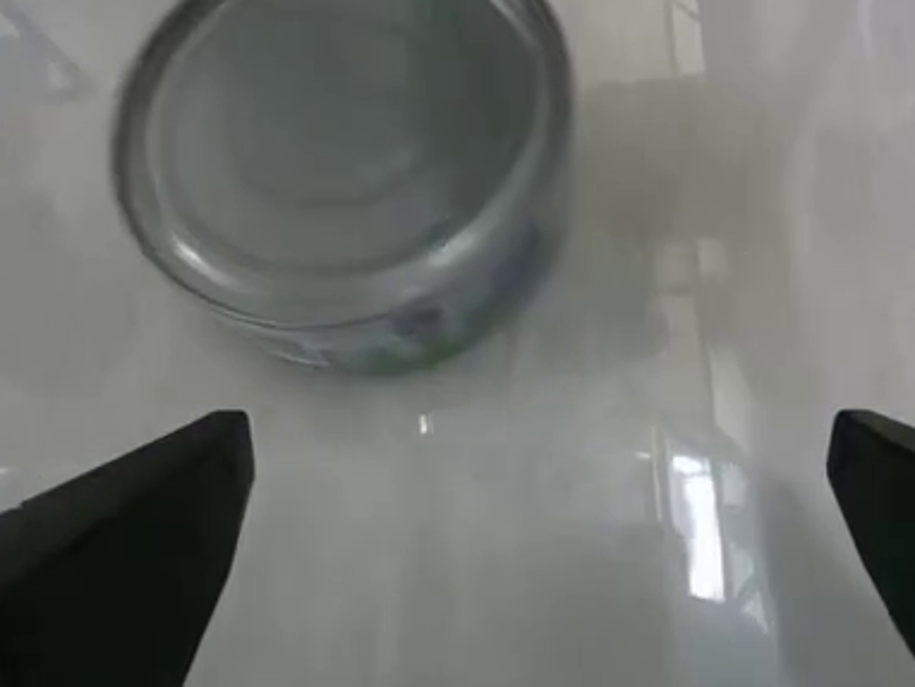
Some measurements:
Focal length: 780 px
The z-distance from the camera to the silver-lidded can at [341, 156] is 5 inches.
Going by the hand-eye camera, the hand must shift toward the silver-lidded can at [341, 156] up.
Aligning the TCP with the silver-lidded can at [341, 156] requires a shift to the left.
